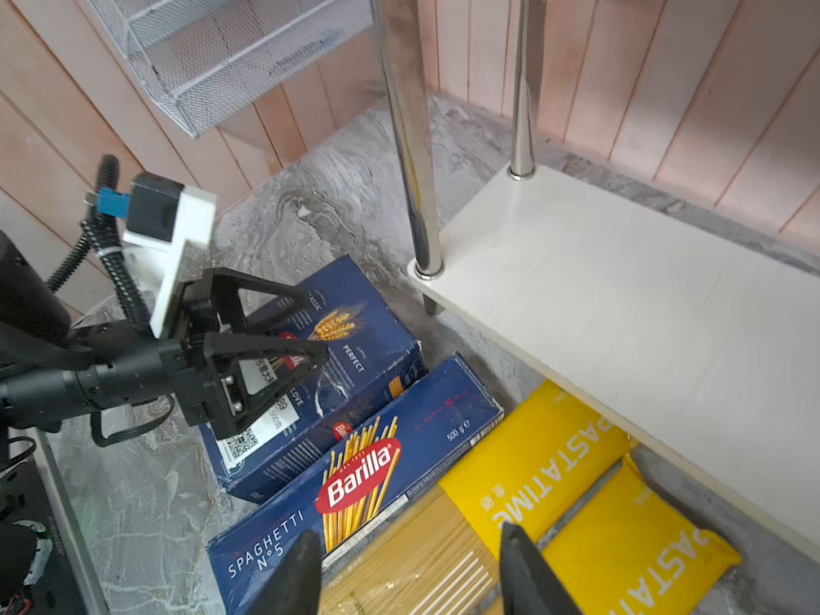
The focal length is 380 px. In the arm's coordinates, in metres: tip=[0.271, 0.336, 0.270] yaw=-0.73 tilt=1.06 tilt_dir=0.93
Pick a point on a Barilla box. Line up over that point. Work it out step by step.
Barilla box: at (396, 455)
Where the gripper would land: (459, 586)
Error right in the picture ≈ -0.047 m
Error up in the picture ≈ 0.088 m
Picture right, in the arm's axes = (cos(yaw), sin(yaw)) = (cos(-0.73), sin(-0.73)) = (0.745, -0.667)
Picture up, in the arm's axes = (-sin(yaw), cos(yaw)) = (0.667, 0.745)
Move = error right · picture right + error up · picture up = -0.047 · (0.745, -0.667) + 0.088 · (0.667, 0.745) = (0.024, 0.097) m
New position = tip + move = (0.271, 0.336) + (0.024, 0.097) = (0.295, 0.433) m
Distance to move = √(0.024² + 0.097²) = 0.100 m
Already lined up (within 0.02 m)? 0.100 ≥ 0.02, so no
